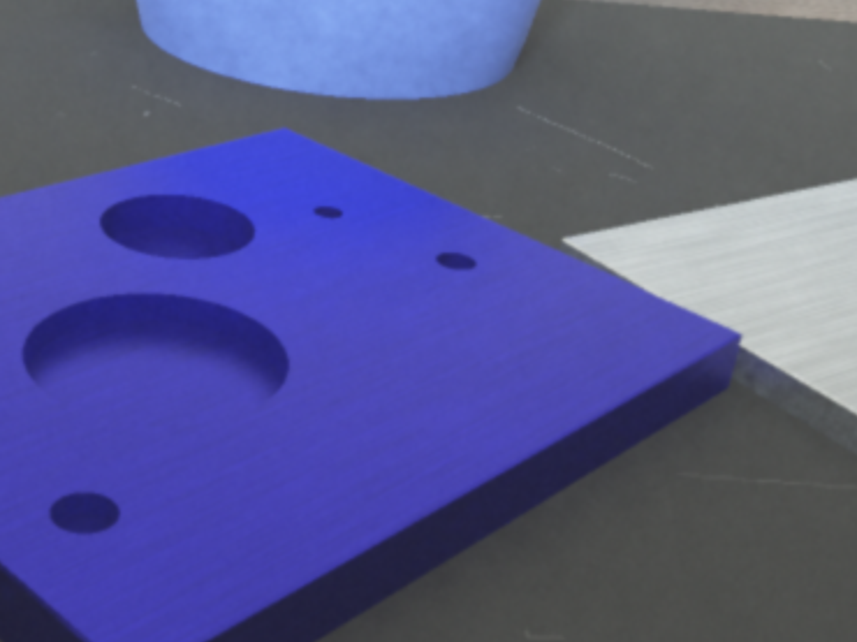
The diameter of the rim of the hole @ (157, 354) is 4.8 centimeters.
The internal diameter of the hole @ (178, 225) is 3.4 centimeters.
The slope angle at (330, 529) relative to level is 0 degrees.
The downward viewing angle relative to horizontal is 27 degrees.
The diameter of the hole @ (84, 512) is 1.0 centimeters.
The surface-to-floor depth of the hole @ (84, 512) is 0.4 centimeters.
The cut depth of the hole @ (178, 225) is 0.8 centimeters.
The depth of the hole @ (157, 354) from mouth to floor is 0.6 centimeters.
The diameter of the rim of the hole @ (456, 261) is 0.9 centimeters.
